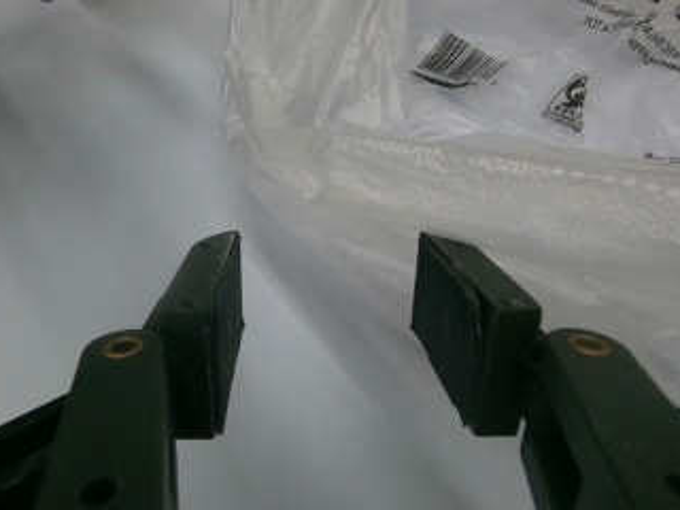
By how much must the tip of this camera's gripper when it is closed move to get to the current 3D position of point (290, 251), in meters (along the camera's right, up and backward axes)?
(-0.018, 0.008, -0.057)

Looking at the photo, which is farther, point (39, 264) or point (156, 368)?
point (39, 264)

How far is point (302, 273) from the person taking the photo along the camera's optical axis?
16.5 cm

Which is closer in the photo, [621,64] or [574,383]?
[574,383]

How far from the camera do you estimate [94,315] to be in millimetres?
169

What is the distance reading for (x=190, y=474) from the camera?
137 mm

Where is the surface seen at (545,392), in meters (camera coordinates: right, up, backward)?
(0.030, -0.020, -0.071)

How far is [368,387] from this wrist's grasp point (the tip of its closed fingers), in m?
0.047

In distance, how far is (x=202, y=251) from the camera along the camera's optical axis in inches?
3.65

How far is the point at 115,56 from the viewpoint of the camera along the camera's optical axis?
0.800 feet

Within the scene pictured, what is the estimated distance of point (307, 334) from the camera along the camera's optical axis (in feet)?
0.504

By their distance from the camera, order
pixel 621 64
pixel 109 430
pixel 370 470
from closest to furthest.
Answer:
1. pixel 109 430
2. pixel 370 470
3. pixel 621 64

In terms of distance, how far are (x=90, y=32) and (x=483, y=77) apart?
22.3 cm

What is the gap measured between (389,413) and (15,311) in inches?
5.96

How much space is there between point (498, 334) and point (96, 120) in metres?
0.223

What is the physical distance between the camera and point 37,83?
24.4cm

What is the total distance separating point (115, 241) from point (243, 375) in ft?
0.272

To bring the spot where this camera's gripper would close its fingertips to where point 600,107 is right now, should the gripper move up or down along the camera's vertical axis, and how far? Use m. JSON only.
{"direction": "up", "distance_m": 0.061}

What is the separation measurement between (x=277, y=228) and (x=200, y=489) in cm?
9.2

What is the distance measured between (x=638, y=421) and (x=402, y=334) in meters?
0.094

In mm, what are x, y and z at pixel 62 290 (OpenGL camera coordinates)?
(-111, -14, -176)

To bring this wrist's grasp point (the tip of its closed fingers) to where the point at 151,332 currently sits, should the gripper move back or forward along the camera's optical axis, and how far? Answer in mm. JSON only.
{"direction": "back", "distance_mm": 43}

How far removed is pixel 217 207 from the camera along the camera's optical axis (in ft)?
0.605

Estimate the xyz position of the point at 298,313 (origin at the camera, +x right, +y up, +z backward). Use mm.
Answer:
(-14, -20, -158)

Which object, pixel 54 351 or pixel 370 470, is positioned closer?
pixel 370 470

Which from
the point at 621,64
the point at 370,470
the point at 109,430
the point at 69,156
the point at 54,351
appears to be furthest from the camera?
the point at 69,156

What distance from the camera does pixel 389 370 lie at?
144mm
